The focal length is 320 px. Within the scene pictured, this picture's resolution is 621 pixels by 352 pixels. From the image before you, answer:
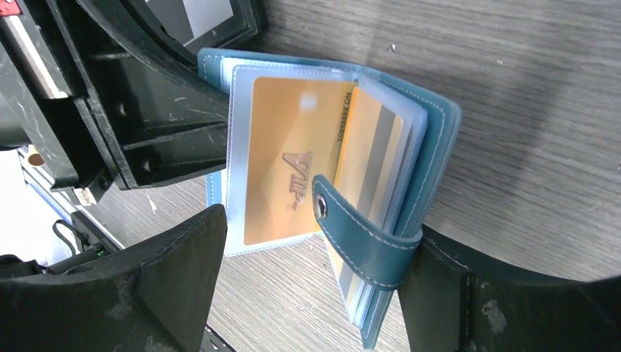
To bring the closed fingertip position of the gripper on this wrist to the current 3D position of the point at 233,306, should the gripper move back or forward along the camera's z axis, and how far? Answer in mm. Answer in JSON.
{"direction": "forward", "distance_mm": 142}

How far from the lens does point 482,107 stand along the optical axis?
13.1 centimetres

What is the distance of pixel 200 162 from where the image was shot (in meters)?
0.164

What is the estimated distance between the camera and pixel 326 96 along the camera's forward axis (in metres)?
0.140

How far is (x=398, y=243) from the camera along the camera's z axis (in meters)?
0.101

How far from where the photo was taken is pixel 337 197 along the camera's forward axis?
116mm

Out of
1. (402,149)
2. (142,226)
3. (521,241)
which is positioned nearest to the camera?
(402,149)

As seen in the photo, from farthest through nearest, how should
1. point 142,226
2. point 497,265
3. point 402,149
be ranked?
1. point 142,226
2. point 402,149
3. point 497,265

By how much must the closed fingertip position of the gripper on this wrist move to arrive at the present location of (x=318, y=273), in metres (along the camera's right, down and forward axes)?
(0.008, 0.049, 0.066)

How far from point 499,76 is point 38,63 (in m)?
0.174

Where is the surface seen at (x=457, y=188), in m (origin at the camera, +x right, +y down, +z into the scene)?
(0.067, 0.005, 0.147)

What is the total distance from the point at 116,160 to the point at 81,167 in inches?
0.53

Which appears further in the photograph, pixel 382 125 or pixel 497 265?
pixel 382 125

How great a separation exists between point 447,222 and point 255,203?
0.093 meters

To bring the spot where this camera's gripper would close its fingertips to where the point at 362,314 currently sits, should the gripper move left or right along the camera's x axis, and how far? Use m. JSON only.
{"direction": "right", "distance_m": 0.023}

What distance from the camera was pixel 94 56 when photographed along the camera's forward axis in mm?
124

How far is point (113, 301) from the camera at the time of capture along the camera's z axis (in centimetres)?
6.4

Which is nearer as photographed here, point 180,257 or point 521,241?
point 180,257

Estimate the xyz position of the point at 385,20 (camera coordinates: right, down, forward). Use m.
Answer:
(0.033, -0.071, 0.143)

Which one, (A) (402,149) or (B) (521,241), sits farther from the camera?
(B) (521,241)

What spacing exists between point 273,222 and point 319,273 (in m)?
0.077

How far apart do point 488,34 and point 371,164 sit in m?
0.069

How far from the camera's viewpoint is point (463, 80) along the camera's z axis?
0.132 meters

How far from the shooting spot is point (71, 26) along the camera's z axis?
0.377ft

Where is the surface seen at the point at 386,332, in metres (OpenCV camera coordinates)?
(0.046, 0.097, 0.196)

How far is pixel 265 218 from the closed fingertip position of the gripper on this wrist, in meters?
0.020
